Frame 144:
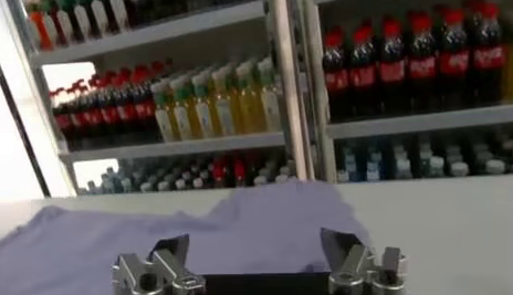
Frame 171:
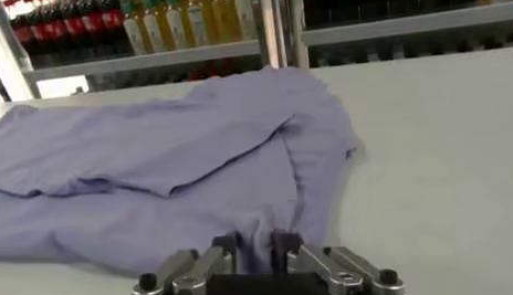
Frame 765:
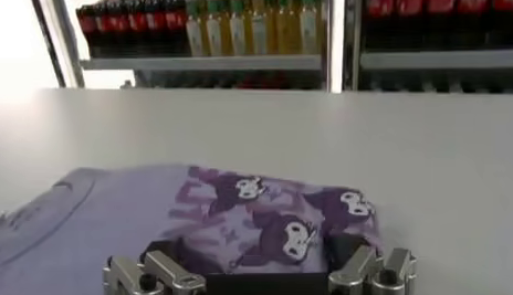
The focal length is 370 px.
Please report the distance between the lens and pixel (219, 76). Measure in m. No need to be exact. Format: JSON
{"estimate_m": 1.4}
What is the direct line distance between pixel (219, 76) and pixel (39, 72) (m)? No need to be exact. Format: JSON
{"estimate_m": 1.5}
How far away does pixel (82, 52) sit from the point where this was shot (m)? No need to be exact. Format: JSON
{"estimate_m": 1.3}
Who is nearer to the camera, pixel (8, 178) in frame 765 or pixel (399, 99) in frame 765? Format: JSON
{"estimate": "pixel (8, 178) in frame 765"}
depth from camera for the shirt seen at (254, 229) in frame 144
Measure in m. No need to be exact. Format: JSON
{"estimate_m": 0.4}
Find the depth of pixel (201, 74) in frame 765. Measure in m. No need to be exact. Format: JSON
{"estimate_m": 1.4}
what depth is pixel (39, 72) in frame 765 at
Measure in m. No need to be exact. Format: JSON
{"estimate_m": 2.3}
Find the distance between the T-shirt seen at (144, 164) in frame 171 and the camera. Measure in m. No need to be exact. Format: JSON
{"estimate_m": 0.4}
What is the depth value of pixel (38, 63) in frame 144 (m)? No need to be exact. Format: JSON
{"estimate_m": 1.3}
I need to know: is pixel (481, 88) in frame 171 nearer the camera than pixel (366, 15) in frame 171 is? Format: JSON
{"estimate": true}
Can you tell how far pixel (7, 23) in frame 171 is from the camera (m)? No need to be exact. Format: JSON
{"estimate_m": 1.9}
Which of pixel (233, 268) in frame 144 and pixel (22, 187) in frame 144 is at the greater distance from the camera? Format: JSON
{"estimate": "pixel (22, 187) in frame 144"}
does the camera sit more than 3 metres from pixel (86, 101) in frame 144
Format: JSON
{"estimate": false}
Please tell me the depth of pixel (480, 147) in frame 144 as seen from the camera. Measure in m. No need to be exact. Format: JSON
{"estimate_m": 1.0}
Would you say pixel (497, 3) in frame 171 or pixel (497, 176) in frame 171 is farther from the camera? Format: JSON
{"estimate": "pixel (497, 3) in frame 171"}
